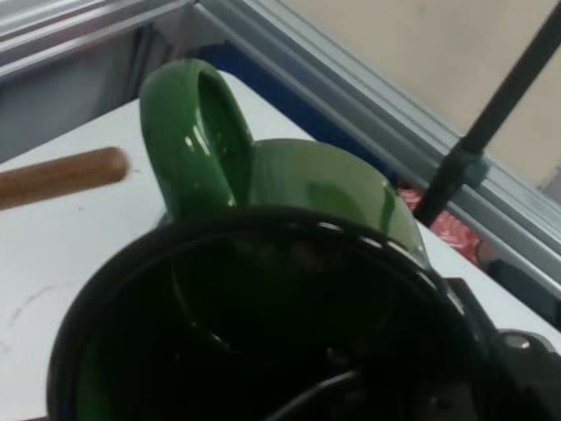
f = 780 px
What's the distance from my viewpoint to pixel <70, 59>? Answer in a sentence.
The distance between the lens and pixel <70, 59> is 97.8 centimetres.
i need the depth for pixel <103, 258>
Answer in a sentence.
The range from the camera to pixel <103, 258> is 55.5 centimetres.
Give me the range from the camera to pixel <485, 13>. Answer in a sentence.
The camera's distance to pixel <485, 13> comes out to 86.2 centimetres.
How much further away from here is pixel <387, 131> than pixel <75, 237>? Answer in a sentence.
Along the depth axis, pixel <387, 131> lies beyond pixel <75, 237> by 34.4 centimetres.
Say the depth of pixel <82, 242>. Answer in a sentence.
Looking through the camera, pixel <82, 242> is about 55.7 centimetres away.
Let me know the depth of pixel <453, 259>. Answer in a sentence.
The camera is separated from pixel <453, 259> by 67.7 centimetres.
